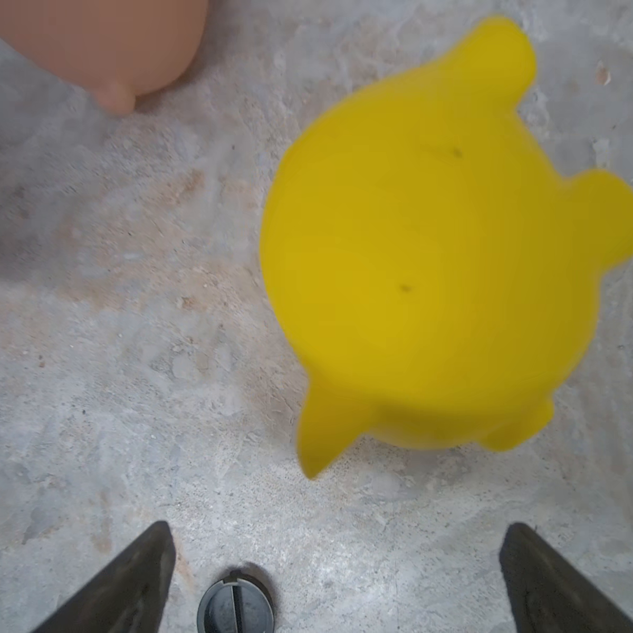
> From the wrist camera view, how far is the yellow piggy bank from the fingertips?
74 millimetres away.
